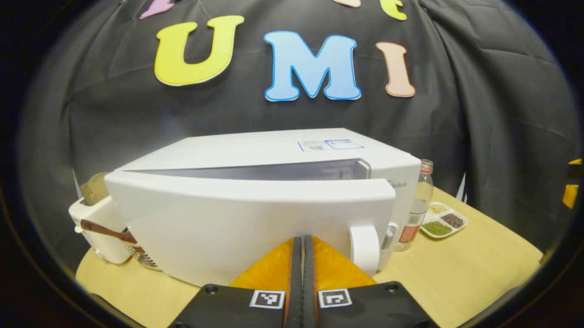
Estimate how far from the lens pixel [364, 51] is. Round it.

61 centimeters

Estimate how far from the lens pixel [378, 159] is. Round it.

21 centimeters

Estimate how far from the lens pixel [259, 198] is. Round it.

14 centimeters

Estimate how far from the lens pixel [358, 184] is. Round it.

15 centimeters

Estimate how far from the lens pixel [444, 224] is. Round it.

37 centimeters

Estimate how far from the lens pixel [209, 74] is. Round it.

54 centimeters

